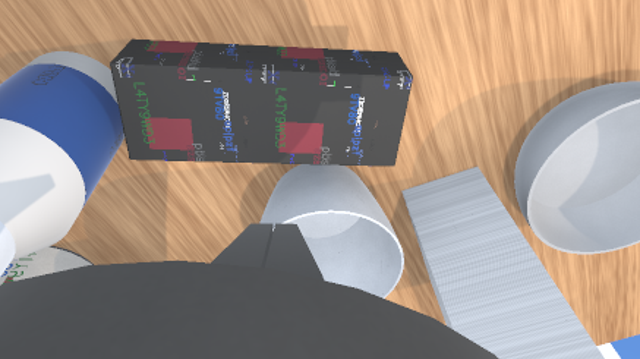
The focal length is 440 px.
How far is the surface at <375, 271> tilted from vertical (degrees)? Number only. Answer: 9
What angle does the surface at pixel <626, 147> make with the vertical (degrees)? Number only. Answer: 90
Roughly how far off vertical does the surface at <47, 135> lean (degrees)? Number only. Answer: 1
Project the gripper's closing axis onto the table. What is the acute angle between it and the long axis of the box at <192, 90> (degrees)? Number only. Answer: 3
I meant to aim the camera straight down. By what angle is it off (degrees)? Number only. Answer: 35
